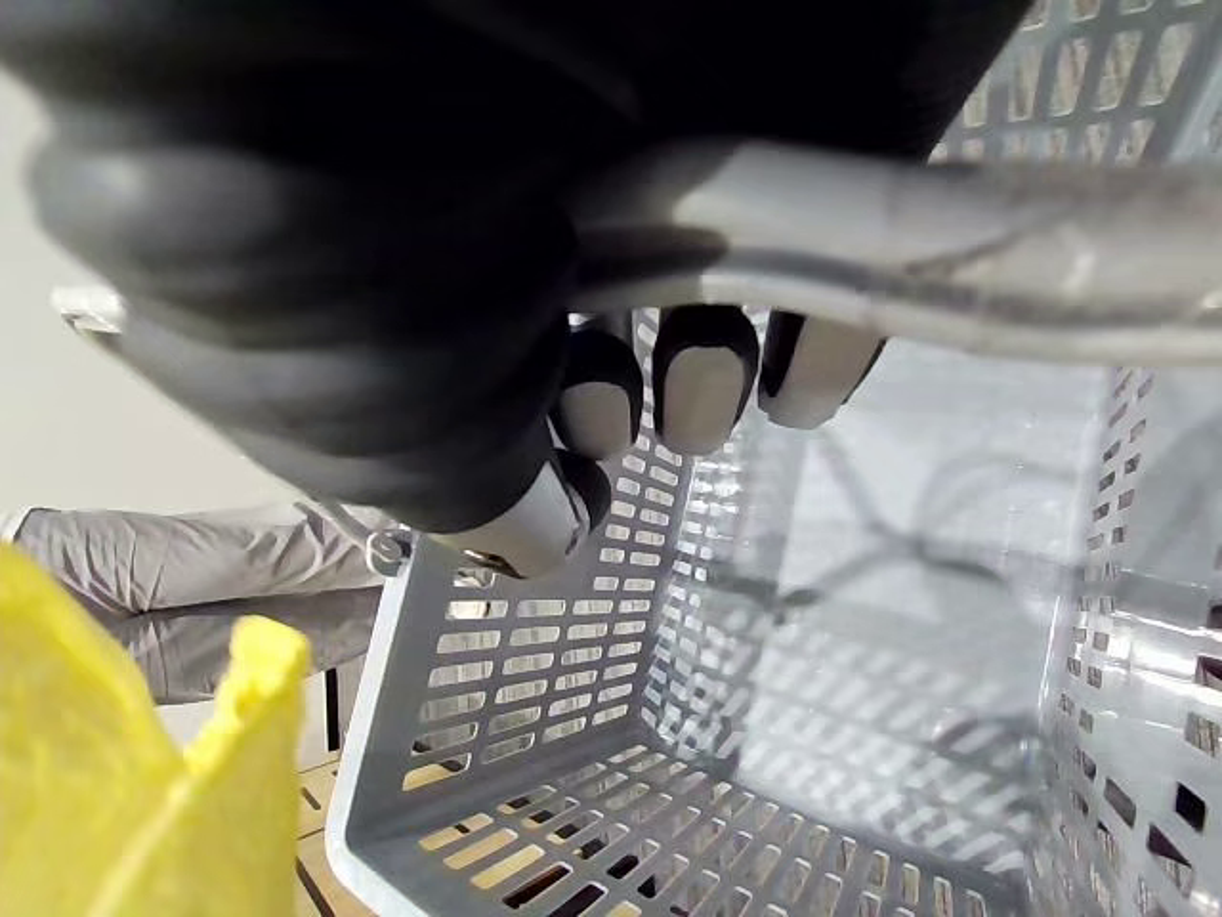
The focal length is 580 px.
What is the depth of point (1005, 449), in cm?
26.8
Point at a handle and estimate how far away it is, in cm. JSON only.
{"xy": [995, 239], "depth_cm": 5.1}
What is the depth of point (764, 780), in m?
0.31
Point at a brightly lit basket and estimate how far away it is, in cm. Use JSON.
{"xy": [571, 763], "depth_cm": 29.8}
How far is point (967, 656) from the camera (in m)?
0.27
